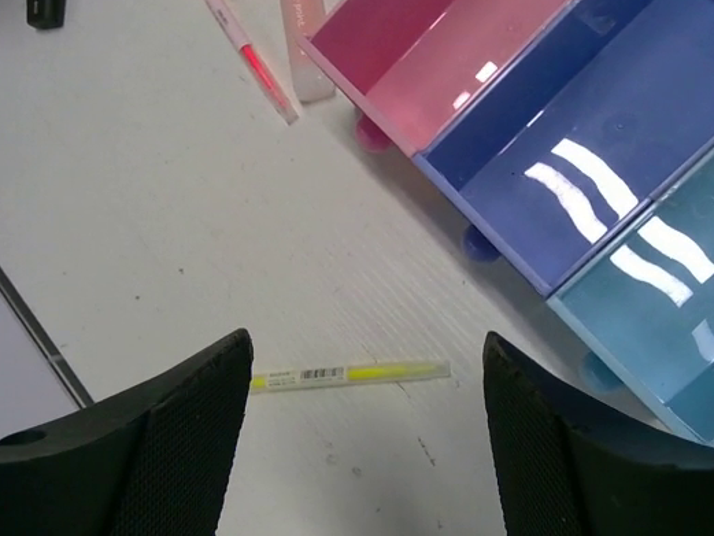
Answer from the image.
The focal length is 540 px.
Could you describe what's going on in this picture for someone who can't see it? A gripper with two dark, ridged fingers is above a pale, slightly marked surface, with a yellow pen lying between the fingers. Pink, dark blue and teal open trays sit at the upper right. Near the top there is also a pen with a pinkish-red section beside a pale pink container.
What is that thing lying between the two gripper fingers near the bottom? It's a slim yellow pen with a barcode label on it.
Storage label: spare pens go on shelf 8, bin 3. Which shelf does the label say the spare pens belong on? The label says the spare pens go on shelf 8.
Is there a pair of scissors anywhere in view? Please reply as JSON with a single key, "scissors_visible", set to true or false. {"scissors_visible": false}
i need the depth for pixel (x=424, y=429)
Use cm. about 27.4 cm
